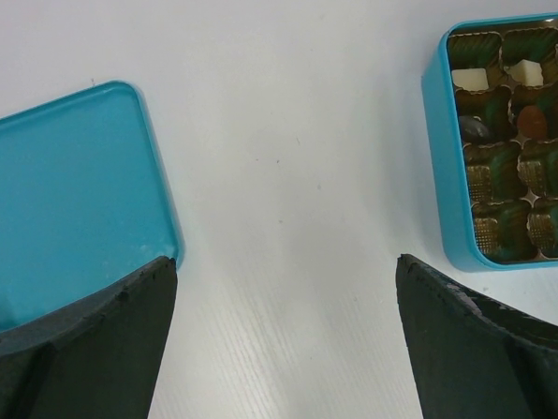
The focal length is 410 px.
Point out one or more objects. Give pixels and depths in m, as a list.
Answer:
- teal lid (56, 201): 0.362 m

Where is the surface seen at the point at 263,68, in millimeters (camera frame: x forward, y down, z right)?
(365, -126, -14)

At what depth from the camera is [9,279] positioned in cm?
35.4

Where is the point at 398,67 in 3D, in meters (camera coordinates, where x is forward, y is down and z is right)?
(0.352, -0.125, 0.105)

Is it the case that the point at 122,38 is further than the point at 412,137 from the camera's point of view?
Yes

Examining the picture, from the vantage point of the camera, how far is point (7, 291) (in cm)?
35.2

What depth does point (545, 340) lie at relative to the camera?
0.232 feet

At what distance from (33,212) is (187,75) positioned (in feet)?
0.603

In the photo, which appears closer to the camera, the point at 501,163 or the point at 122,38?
the point at 501,163

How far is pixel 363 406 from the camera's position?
307 millimetres

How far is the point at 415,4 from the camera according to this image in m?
0.361

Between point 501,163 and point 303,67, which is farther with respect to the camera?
point 303,67

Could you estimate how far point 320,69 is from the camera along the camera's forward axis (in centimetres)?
35.9

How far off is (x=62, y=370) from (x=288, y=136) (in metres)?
0.296

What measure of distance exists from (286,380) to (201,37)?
1.015ft

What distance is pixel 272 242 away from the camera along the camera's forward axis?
336mm

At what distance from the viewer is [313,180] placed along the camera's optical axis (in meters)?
0.342

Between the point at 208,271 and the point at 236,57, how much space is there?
7.60 inches
